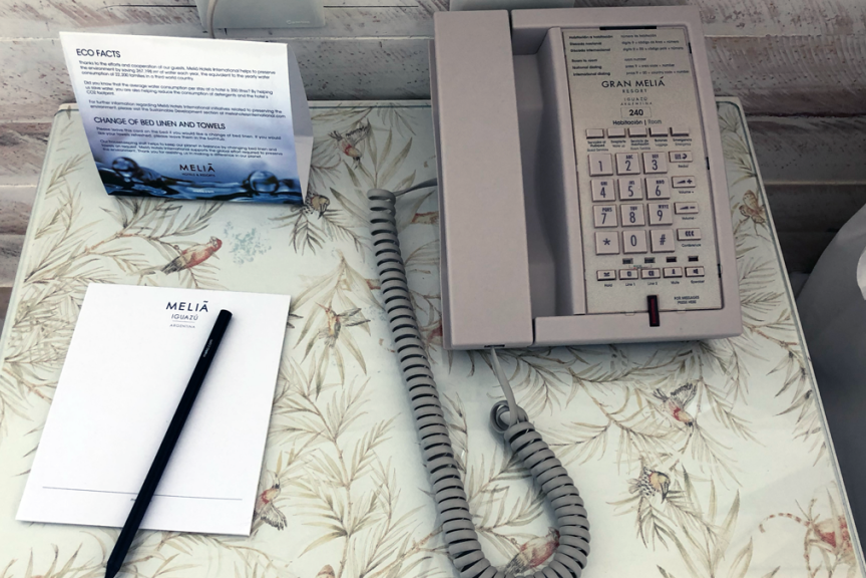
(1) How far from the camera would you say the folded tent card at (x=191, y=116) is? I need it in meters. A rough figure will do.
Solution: ~0.45 metres.
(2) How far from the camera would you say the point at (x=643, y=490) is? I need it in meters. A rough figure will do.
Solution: ~0.43 metres.
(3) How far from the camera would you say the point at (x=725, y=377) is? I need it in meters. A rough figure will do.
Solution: ~0.46 metres.
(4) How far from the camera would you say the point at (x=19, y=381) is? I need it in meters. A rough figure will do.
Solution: ~0.44 metres.
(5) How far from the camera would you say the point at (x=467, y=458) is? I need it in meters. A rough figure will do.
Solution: ~0.43 metres.
